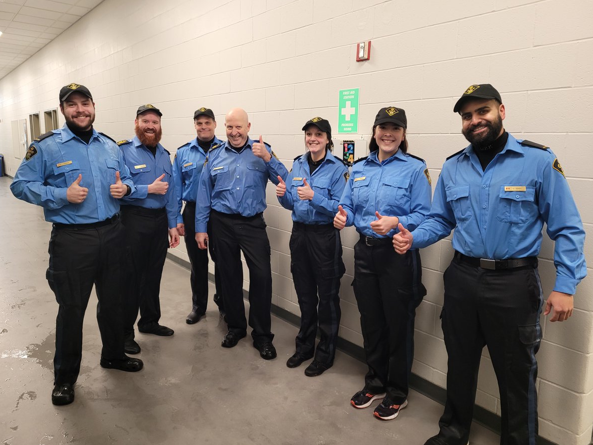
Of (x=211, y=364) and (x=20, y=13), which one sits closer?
(x=211, y=364)

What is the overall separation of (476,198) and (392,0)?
4.69ft

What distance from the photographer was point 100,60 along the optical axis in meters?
6.66

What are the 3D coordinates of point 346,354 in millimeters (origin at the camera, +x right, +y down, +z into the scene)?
(381, 1006, 3075)

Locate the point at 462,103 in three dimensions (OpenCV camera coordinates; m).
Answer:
(0.75, -0.54, 1.83)

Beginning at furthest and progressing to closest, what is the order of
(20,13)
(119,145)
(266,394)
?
(20,13) → (119,145) → (266,394)

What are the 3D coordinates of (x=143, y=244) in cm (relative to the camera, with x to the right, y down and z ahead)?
(-118, 17, 312)

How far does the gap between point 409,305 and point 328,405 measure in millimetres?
784

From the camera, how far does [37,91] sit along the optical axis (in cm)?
1050

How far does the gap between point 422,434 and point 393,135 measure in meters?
1.64

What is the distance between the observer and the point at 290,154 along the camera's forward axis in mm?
3411

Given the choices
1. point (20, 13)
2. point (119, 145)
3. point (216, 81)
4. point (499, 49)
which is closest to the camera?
point (499, 49)

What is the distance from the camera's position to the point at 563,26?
1.80 m

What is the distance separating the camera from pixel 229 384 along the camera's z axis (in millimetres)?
2637

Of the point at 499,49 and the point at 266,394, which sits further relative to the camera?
the point at 266,394

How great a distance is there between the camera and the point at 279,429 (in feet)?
7.24

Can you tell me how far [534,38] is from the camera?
6.22ft

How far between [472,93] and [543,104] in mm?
419

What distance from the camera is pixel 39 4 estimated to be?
6600mm

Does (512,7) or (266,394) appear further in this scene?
(266,394)

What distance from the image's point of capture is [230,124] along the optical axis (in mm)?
2972

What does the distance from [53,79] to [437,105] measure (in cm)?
965

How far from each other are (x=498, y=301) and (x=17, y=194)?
2604mm
